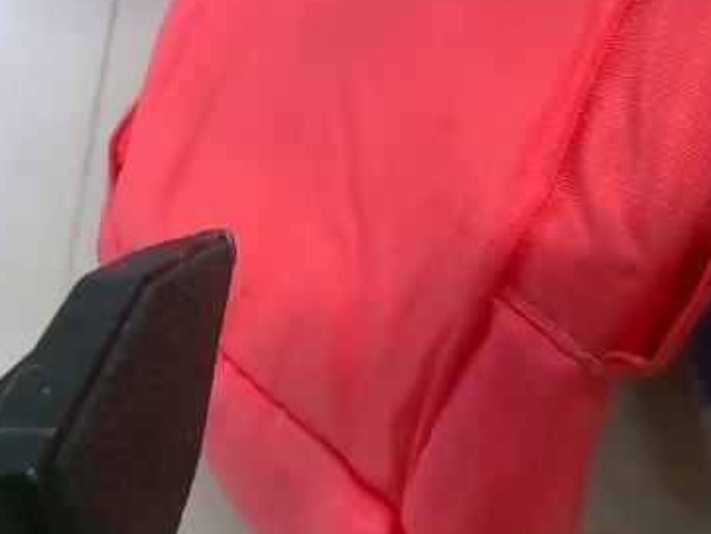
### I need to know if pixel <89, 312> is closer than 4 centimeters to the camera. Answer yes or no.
No.

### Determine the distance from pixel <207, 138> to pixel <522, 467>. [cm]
10.2

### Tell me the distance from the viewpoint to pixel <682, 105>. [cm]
8.6

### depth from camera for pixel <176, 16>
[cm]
20.2

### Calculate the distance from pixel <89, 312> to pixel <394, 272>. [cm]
5.4

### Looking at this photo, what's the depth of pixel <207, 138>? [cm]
16.8

